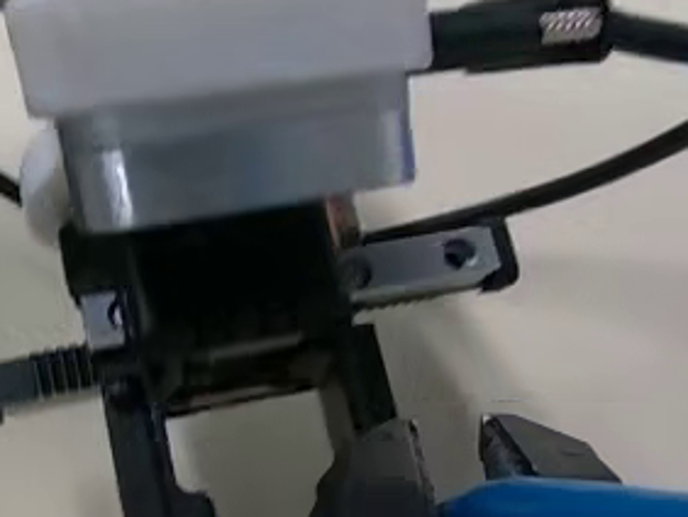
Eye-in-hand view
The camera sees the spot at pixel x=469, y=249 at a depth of 18.2 cm.
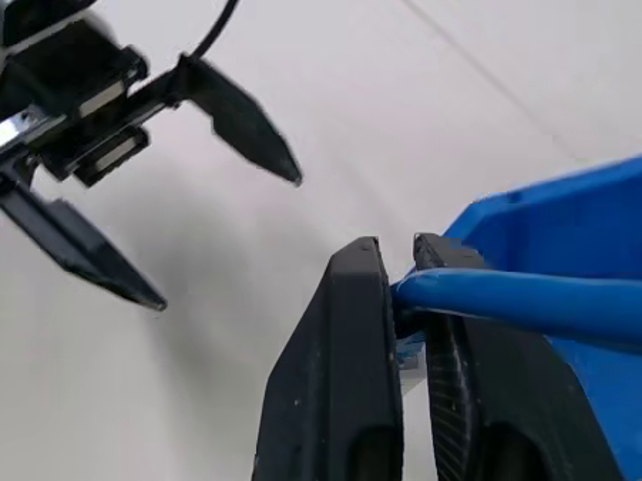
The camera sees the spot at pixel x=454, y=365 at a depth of 6.6 cm.
